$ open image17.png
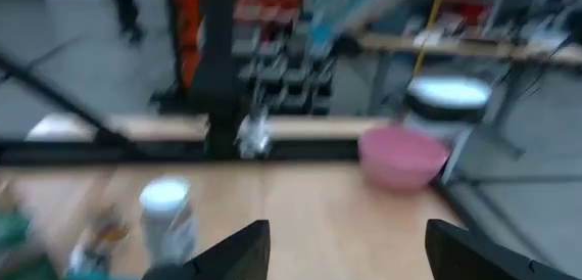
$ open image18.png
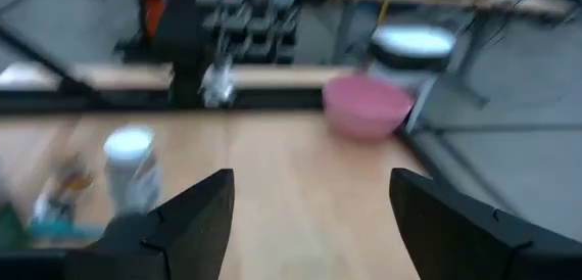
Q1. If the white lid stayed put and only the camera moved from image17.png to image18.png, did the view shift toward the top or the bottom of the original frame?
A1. The bottom.

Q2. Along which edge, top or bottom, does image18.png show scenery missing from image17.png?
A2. Bottom.

